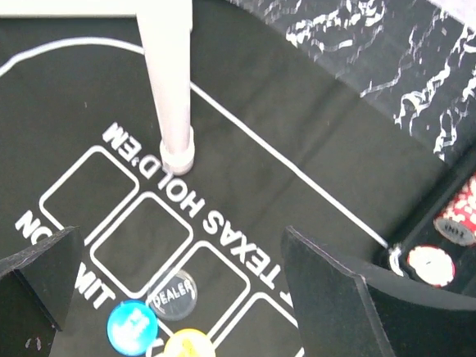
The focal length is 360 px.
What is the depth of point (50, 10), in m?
0.420
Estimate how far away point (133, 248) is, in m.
0.373
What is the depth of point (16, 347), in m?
0.095
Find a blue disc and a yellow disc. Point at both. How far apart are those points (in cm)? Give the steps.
Blue disc: at (133, 326), depth ≈ 35.1 cm
Yellow disc: at (188, 350), depth ≈ 34.7 cm
Offset in the image plane ≈ 6.0 cm
Depth offset = 35.1 − 34.7 = 0.4 cm
Distance = √(offset in the image plane² + depth offset²) = √(6.0² + 0.4²) = 6.0 cm
